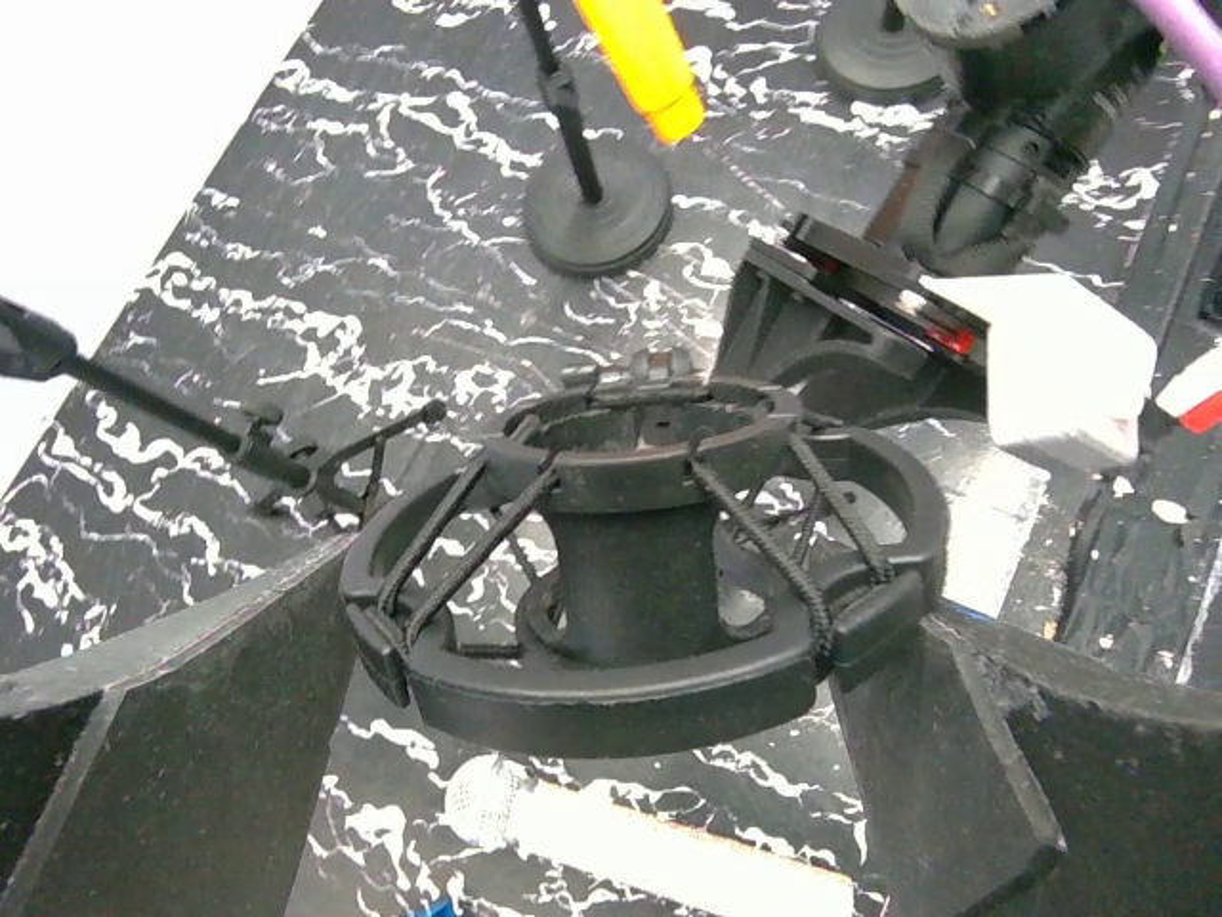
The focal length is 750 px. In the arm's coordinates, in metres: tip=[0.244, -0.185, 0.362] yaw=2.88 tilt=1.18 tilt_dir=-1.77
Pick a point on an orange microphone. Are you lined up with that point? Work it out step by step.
Orange microphone: at (642, 46)
Where the gripper would land if lowered straight down: (587, 555)
Offset right in the image ≈ 0.003 m
Offset up in the image ≈ 0.251 m
Image right, in the arm's axes = (cos(yaw), sin(yaw)) = (cos(2.88), sin(2.88)) = (-0.966, 0.259)
Image up, in the arm's axes = (-sin(yaw), cos(yaw)) = (-0.259, -0.966)
Move = offset right × image right + offset up × image up = 0.003 × (-0.966, 0.259) + 0.251 × (-0.259, -0.966) = (-0.068, -0.242) m
Target = tip + move = (0.244, -0.185) + (-0.068, -0.242) = (0.176, -0.427) m
Distance to move = √((-0.068)² + (-0.242)²) = 0.251 m
Lined up (within 0.02 m)? 0.251 ≥ 0.02, so no
